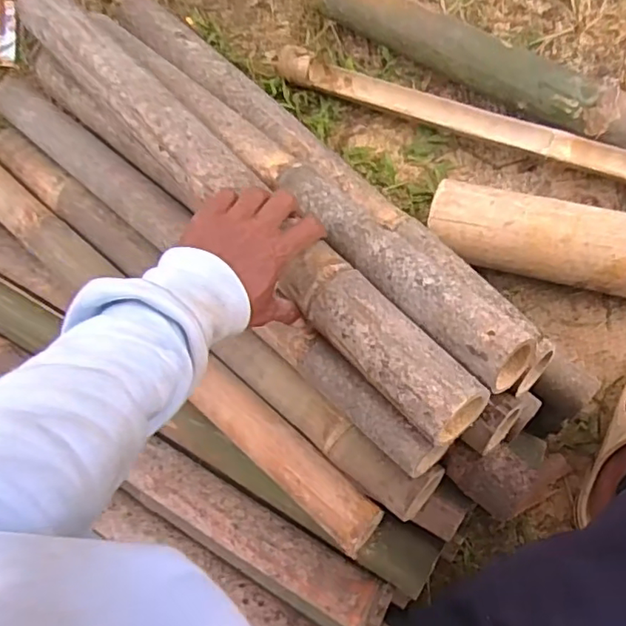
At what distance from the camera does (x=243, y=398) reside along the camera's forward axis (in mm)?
591

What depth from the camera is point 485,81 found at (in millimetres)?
661

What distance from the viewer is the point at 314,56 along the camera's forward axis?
752mm

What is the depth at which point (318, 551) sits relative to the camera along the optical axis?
1.981 ft

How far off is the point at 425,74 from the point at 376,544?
1.868 feet

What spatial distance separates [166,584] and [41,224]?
0.552 meters

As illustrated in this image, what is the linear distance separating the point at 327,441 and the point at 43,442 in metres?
0.300

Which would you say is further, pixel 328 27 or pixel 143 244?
pixel 328 27

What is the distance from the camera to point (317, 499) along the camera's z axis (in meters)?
0.531

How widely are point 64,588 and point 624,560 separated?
25.9cm

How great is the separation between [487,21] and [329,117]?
8.91 inches

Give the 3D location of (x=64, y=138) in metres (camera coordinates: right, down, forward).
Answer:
(-0.275, -0.193, 0.730)

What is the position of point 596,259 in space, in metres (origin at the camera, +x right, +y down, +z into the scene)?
(0.289, -0.054, 0.556)

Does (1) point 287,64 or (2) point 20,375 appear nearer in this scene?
(2) point 20,375

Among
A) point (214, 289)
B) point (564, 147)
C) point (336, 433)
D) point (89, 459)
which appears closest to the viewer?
point (89, 459)

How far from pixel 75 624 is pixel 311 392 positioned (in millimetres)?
350

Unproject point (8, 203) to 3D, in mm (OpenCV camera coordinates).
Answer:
(-341, -120, 735)

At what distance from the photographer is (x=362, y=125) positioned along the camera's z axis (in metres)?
0.763

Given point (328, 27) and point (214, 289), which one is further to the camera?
point (328, 27)

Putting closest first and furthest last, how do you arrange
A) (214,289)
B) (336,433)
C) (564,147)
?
1. (214,289)
2. (336,433)
3. (564,147)

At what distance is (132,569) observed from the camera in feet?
0.866

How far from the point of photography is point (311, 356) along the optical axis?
0.535 metres

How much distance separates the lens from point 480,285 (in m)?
0.538
